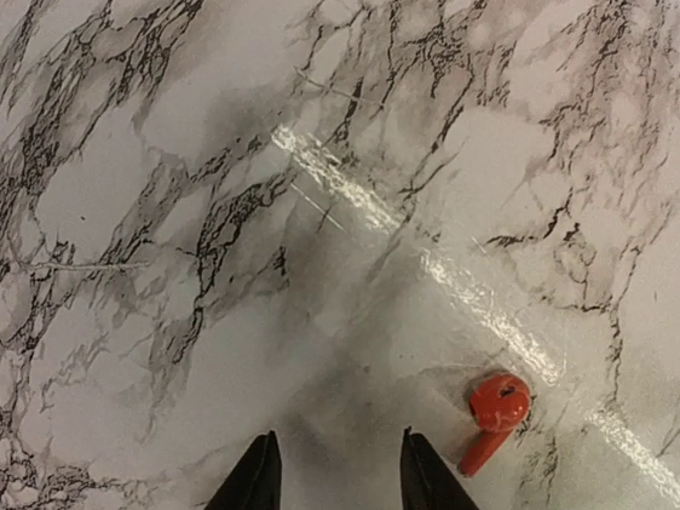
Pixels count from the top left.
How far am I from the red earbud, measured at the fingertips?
4.3 cm

